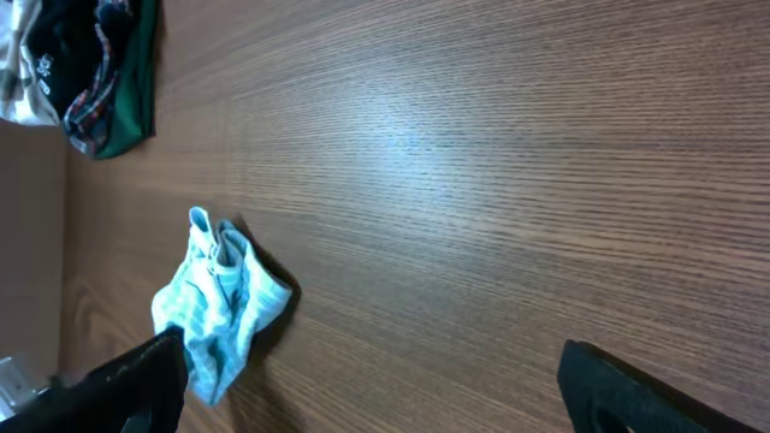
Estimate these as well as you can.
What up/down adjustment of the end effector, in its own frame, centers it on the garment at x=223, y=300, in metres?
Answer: Down by 0.125 m.
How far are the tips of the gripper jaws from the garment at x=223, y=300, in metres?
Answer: About 0.263 m.
